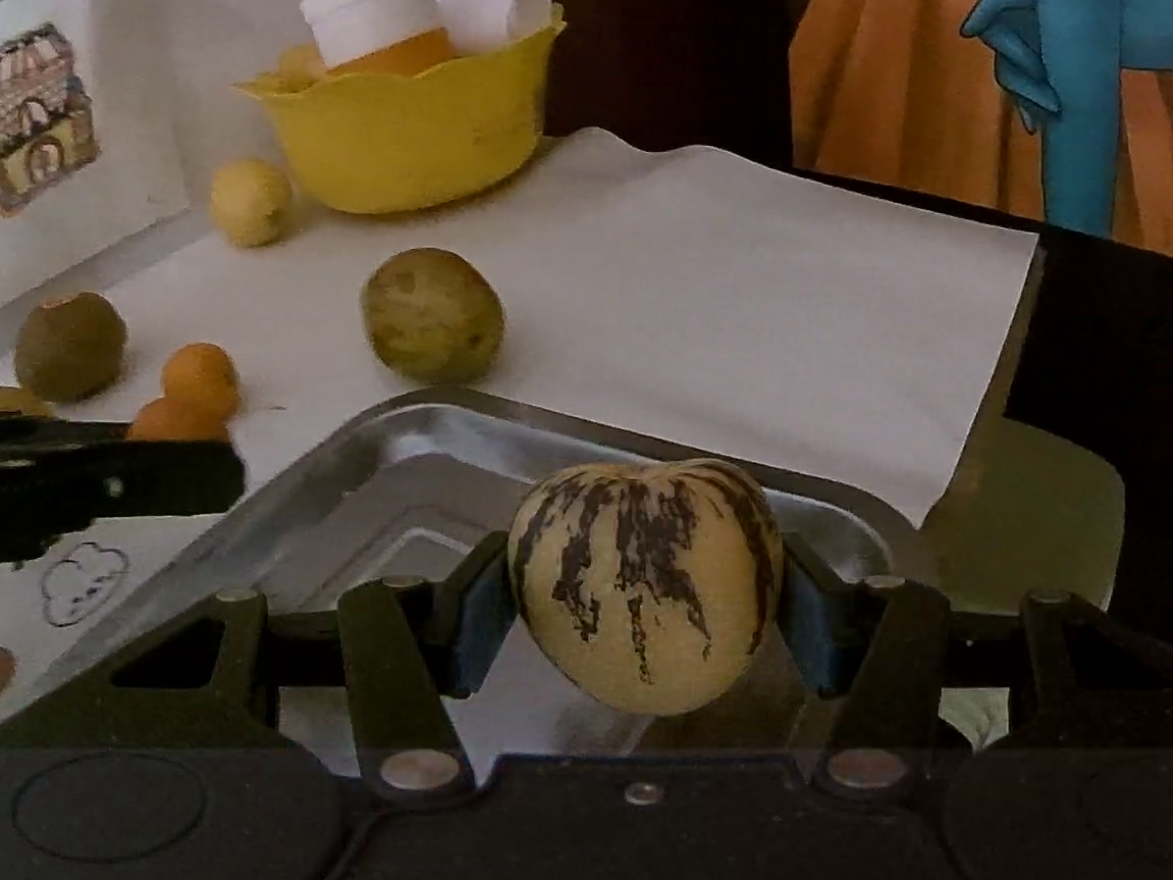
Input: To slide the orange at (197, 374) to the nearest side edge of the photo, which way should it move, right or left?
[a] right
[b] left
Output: [b] left
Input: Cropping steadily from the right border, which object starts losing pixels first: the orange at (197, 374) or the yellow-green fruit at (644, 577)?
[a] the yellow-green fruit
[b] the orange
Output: [a] the yellow-green fruit
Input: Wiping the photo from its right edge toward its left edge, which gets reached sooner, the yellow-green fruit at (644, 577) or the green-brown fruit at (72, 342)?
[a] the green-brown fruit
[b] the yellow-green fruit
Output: [b] the yellow-green fruit
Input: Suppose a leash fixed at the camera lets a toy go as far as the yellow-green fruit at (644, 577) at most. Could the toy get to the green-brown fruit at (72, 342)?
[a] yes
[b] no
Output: [b] no
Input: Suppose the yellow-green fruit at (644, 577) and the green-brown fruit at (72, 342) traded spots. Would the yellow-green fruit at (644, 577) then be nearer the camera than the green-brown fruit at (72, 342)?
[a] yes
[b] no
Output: [b] no
